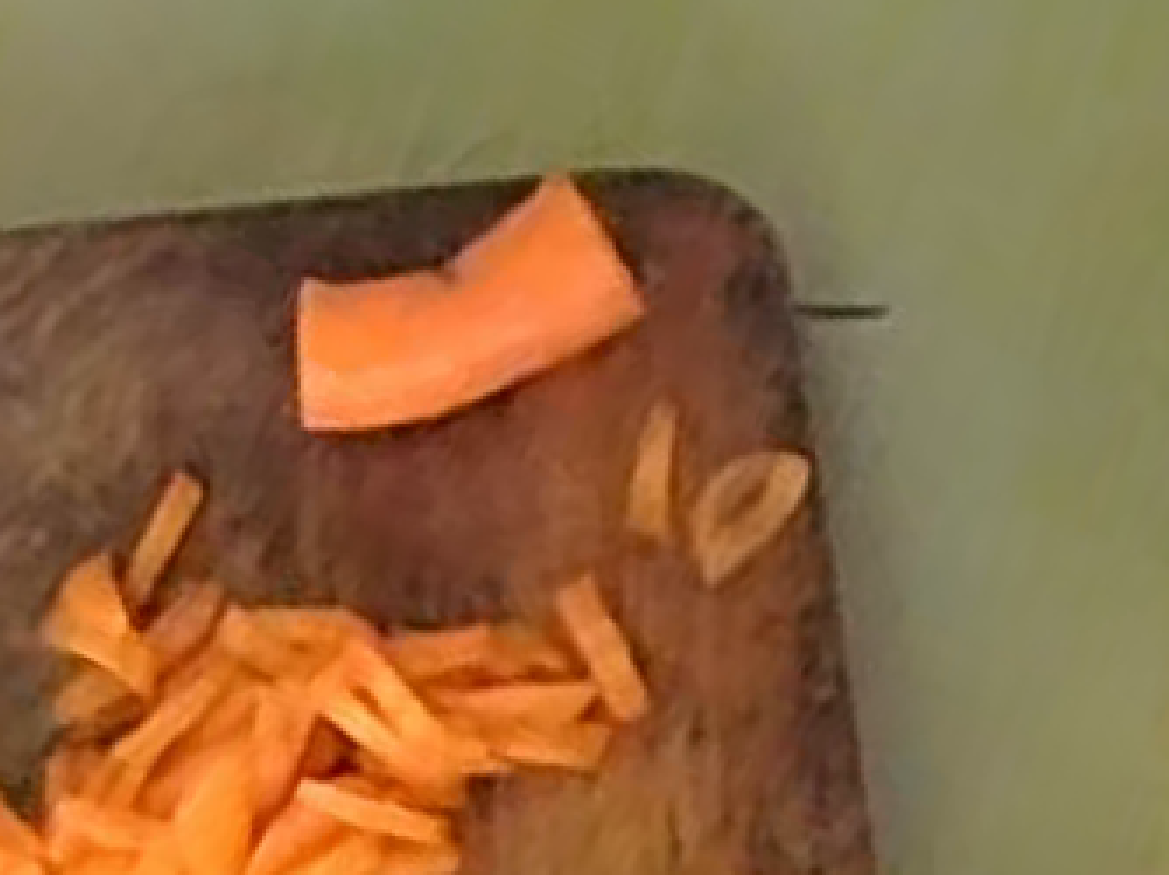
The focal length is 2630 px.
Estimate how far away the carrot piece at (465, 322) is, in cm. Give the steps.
Edge pixels: (294, 395), (623, 255)
Physical span ≈ 3.8 cm
Span in pixels = sqrt((623 - 294)^2 + (395 - 255)^2) = 358 px
Depth = focal length * physical span / span in pixels = 2630 * 3.8 / 358 = 27.9 cm
